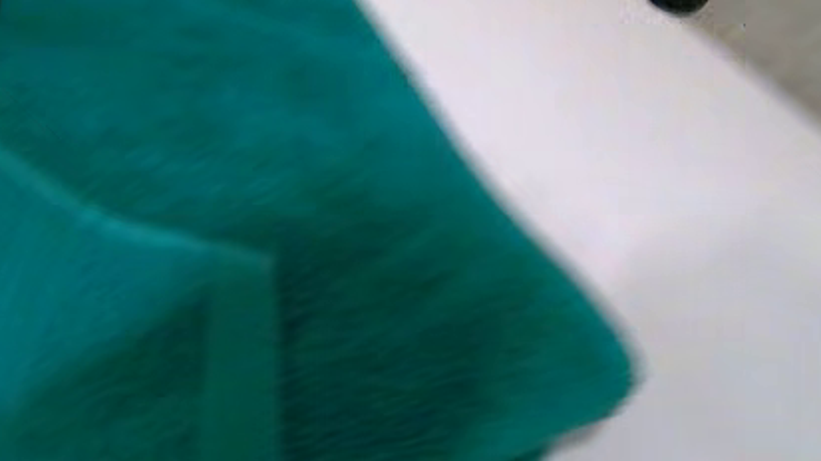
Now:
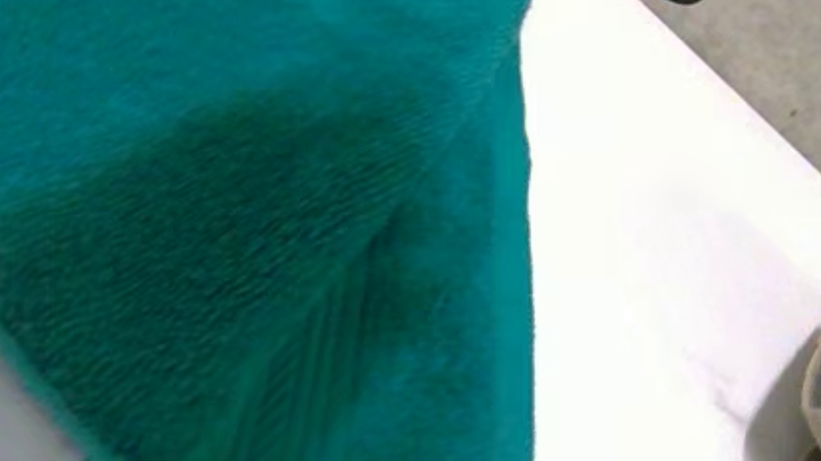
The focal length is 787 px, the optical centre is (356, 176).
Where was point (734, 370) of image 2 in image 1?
out of view
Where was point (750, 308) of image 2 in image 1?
out of view
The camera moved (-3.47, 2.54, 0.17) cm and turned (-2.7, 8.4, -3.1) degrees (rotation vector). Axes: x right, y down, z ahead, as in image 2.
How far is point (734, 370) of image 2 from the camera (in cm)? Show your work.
In image 1: out of view, so can't triangulate
Depth ≈ 32.3 cm
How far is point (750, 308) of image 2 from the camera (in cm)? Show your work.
In image 1: out of view, so can't triangulate
Depth ≈ 36.9 cm
